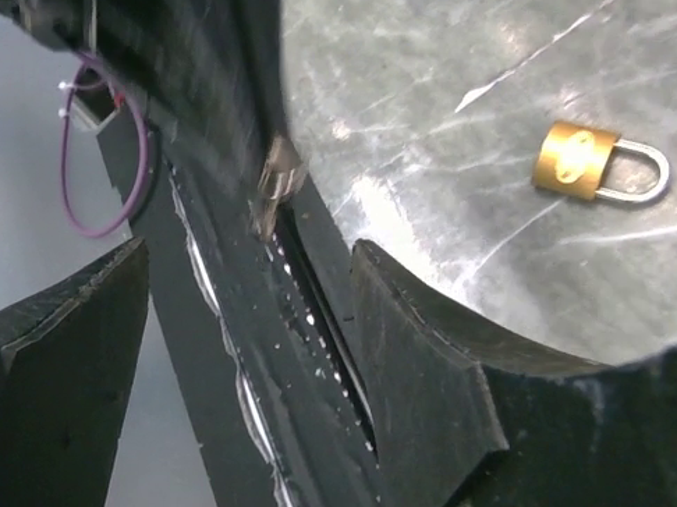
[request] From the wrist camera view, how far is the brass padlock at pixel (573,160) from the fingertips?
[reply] Around 8.2 in to the brass padlock at pixel (573,160).
